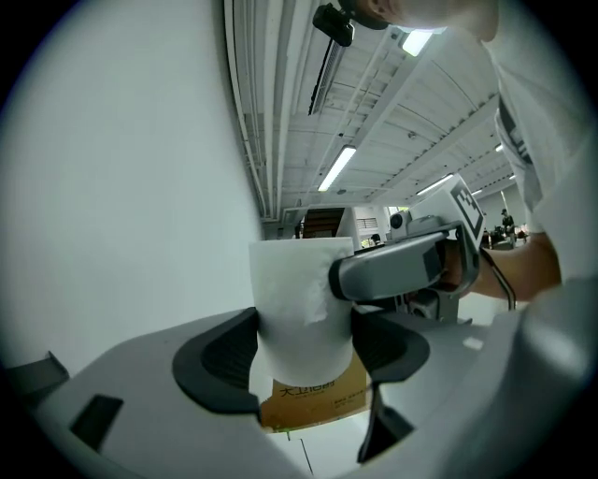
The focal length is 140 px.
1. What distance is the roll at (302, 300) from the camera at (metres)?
0.087 m
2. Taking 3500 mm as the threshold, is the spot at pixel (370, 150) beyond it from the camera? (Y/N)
N
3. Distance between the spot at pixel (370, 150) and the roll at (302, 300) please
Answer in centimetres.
272.2 cm
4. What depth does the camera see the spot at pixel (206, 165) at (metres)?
0.619 m
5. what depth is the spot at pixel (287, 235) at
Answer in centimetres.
472.3 cm
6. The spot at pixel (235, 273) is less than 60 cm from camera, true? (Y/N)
N
